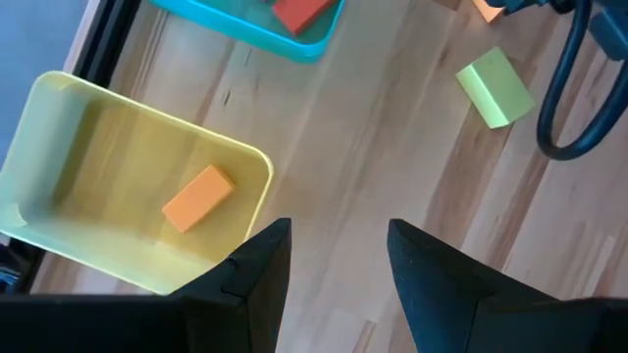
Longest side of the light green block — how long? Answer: About 5.8 centimetres.
